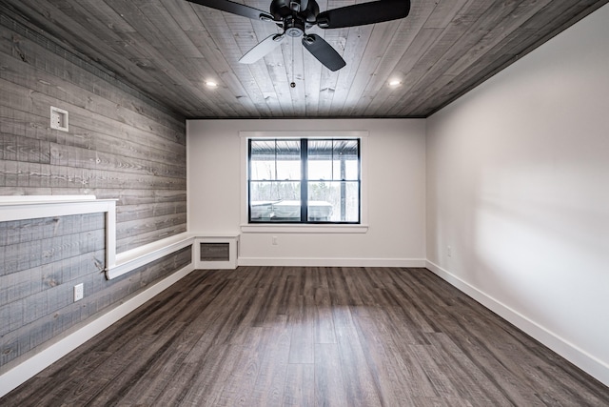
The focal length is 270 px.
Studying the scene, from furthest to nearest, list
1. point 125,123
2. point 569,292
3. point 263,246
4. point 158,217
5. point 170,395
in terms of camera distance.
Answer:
point 263,246 > point 158,217 > point 125,123 > point 569,292 > point 170,395

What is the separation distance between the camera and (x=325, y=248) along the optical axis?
175 inches

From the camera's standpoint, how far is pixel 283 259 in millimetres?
4438

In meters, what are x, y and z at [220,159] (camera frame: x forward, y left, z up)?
(4.43, 1.39, 0.72)

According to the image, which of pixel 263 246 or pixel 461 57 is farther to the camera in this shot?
pixel 263 246

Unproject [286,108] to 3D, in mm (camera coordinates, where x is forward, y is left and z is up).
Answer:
(3902, 256, 1386)

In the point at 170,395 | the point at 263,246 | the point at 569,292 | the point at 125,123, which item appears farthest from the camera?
the point at 263,246

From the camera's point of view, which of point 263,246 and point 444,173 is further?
point 263,246

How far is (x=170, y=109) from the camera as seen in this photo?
12.7 feet

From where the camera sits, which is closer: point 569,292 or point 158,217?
point 569,292

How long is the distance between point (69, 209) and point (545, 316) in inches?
153

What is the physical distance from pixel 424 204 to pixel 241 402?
382cm

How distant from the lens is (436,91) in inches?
129

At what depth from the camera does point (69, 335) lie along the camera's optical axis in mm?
2107

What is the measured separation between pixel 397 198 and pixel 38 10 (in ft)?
14.3

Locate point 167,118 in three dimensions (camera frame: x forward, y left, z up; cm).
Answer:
(382, 195, 121)

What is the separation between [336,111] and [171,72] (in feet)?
7.38

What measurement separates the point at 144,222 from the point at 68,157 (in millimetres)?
1179

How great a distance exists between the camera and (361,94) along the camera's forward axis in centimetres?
337

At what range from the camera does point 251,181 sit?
180 inches

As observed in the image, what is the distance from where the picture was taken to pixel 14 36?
5.96 feet

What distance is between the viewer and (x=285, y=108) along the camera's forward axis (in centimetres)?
390

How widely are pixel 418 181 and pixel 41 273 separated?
4.55 metres
